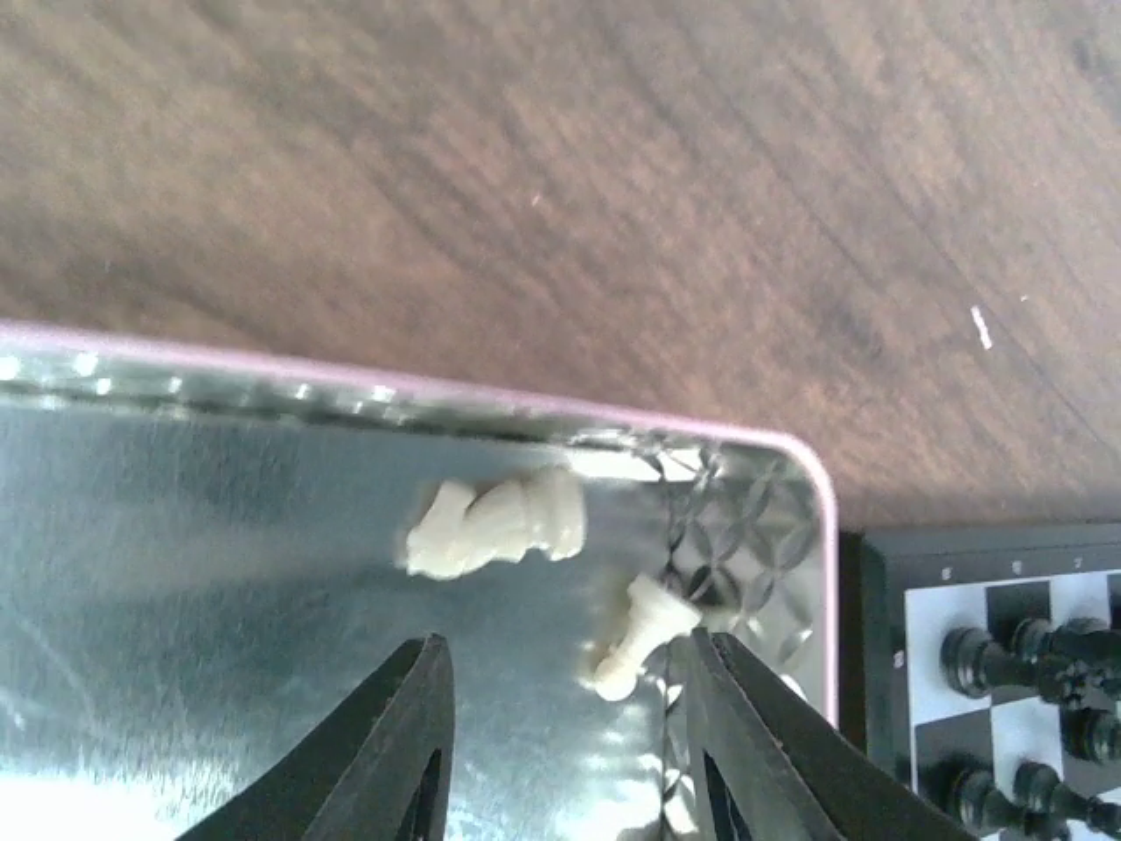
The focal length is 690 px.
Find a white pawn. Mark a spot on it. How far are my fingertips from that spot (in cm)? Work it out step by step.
Where the fingertips would meet: pixel (571, 676), depth ≈ 9.5 cm
White pawn: pixel (659, 614), depth ≈ 13.8 cm
Forward = object depth - fingertip depth = 13.8 - 9.5 = 4.3 cm
Right of the fingertips ≈ 1.8 cm
Down from the fingertips ≈ 0.3 cm
Distance = √(forward² + right² + down²) = √(4.3² + 1.8² + 0.3²) = 4.7 cm
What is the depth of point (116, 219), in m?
0.113
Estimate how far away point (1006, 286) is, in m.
0.233
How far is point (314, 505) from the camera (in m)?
0.121
